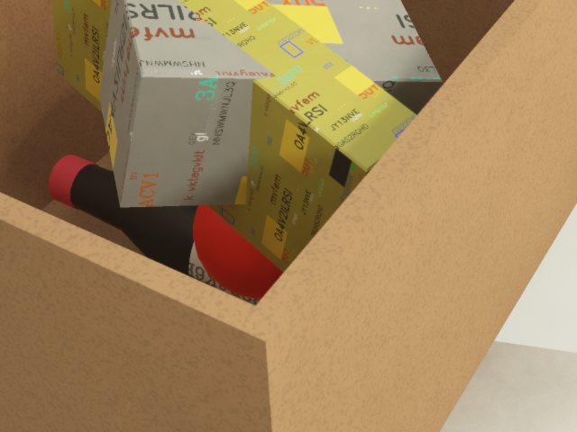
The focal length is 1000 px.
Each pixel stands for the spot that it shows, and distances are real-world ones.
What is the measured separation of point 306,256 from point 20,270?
0.097 m

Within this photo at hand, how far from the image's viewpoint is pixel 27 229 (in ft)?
1.008

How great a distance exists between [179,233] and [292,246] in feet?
0.469

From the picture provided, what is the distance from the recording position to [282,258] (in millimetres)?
427

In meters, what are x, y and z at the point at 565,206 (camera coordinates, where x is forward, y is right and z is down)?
(0.602, 0.167, -0.006)

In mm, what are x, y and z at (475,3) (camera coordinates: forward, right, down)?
(637, 119, -136)

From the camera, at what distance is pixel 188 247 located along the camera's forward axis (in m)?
0.543

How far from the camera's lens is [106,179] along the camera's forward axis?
23.22 inches

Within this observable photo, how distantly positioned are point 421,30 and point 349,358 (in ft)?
1.252

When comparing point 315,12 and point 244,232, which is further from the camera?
point 244,232

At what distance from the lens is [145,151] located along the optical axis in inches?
15.23

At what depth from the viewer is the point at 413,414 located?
0.448 meters

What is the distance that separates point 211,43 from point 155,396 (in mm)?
136

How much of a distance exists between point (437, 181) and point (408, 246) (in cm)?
2.6

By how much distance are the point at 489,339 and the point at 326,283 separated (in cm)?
26.5

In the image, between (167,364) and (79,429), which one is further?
(79,429)

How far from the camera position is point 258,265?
461 millimetres

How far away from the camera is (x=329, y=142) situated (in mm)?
360

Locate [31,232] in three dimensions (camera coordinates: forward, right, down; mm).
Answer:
(306, -79, 5)

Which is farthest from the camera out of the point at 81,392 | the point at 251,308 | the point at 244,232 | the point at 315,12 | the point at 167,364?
the point at 244,232

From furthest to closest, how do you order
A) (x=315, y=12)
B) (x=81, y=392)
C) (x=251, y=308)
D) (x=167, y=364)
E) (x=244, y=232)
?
(x=244, y=232) > (x=315, y=12) > (x=81, y=392) > (x=167, y=364) > (x=251, y=308)

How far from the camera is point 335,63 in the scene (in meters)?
0.384
